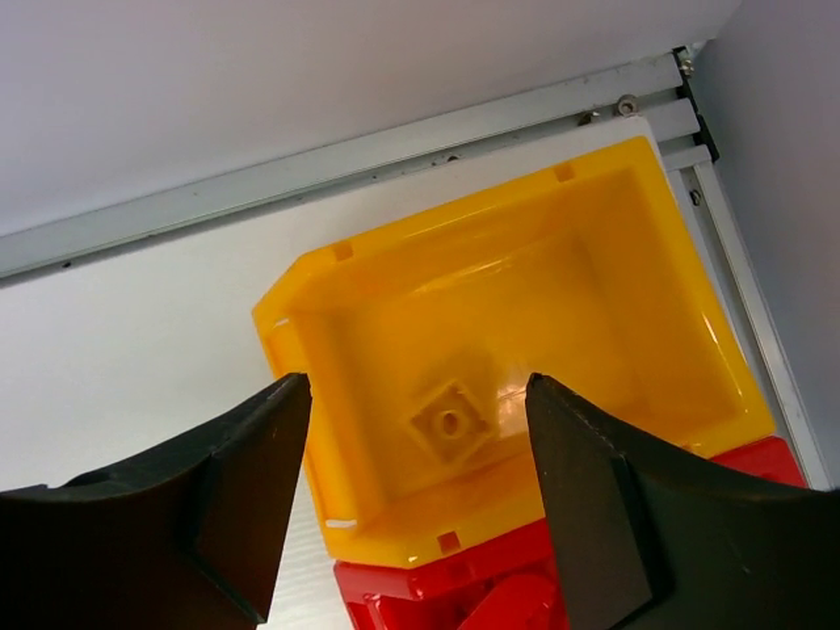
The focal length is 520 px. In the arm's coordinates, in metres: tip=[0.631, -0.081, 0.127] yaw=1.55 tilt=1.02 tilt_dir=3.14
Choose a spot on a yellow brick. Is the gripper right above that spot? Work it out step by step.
Yellow brick: at (449, 423)
Going straight down, the gripper lands at: (425, 391)
Gap right in the picture: about 0.012 m
Gap up in the picture: about -0.016 m
Picture right, in the arm's axes = (cos(yaw), sin(yaw)) = (cos(1.55), sin(1.55)) = (0.021, 1.000)
Picture up, in the arm's axes = (-sin(yaw), cos(yaw)) = (-1.000, 0.021)
Move = gap right * picture right + gap up * picture up = 0.012 * (0.021, 1.000) + (-0.016) * (-1.000, 0.021) = (0.016, 0.012) m
New position = tip + move = (0.631, -0.081) + (0.016, 0.012) = (0.647, -0.069) m
Length of the move = sqrt(0.016^2 + 0.012^2) = 0.02000 m
Lined up (within 0.02 m)? 0.02000 >= 0.02, so no
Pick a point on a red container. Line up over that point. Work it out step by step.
Red container: at (394, 591)
Going straight down, the gripper lands at: (425, 391)
Gap right in the picture: about -0.009 m
Gap up in the picture: about -0.074 m
Picture right, in the arm's axes = (cos(yaw), sin(yaw)) = (cos(1.55), sin(1.55)) = (0.021, 1.000)
Picture up, in the arm's axes = (-sin(yaw), cos(yaw)) = (-1.000, 0.021)
Move = gap right * picture right + gap up * picture up = -0.009 * (0.021, 1.000) + (-0.074) * (-1.000, 0.021) = (0.074, -0.011) m
New position = tip + move = (0.631, -0.081) + (0.074, -0.011) = (0.705, -0.092) m
Length of the move = sqrt(0.074^2 + (-0.011)^2) = 0.075 m
Already lined up (within 0.02 m)? 0.075 >= 0.02, so no
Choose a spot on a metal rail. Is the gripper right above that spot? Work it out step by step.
Metal rail: at (394, 146)
Going straight down, the gripper lands at: (425, 391)
Gap right in the picture: about -0.018 m
Gap up in the picture: about 0.140 m
Picture right, in the arm's axes = (cos(yaw), sin(yaw)) = (cos(1.55), sin(1.55)) = (0.021, 1.000)
Picture up, in the arm's axes = (-sin(yaw), cos(yaw)) = (-1.000, 0.021)
Move = gap right * picture right + gap up * picture up = -0.018 * (0.021, 1.000) + 0.140 * (-1.000, 0.021) = (-0.140, -0.015) m
New position = tip + move = (0.631, -0.081) + (-0.140, -0.015) = (0.491, -0.096) m
Length of the move = sqrt((-0.140)^2 + (-0.015)^2) = 0.141 m
Lined up (within 0.02 m)? 0.141 >= 0.02, so no
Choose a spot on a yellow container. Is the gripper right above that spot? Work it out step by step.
Yellow container: at (316, 328)
Going straight down, the gripper lands at: (425, 391)
Gap right in the picture: about -0.050 m
Gap up in the picture: about 0.028 m
Picture right, in the arm's axes = (cos(yaw), sin(yaw)) = (cos(1.55), sin(1.55)) = (0.021, 1.000)
Picture up, in the arm's axes = (-sin(yaw), cos(yaw)) = (-1.000, 0.021)
Move = gap right * picture right + gap up * picture up = -0.050 * (0.021, 1.000) + 0.028 * (-1.000, 0.021) = (-0.029, -0.049) m
New position = tip + move = (0.631, -0.081) + (-0.029, -0.049) = (0.602, -0.130) m
Length of the move = sqrt((-0.029)^2 + (-0.049)^2) = 0.057 m
Lined up (within 0.02 m)? 0.057 >= 0.02, so no
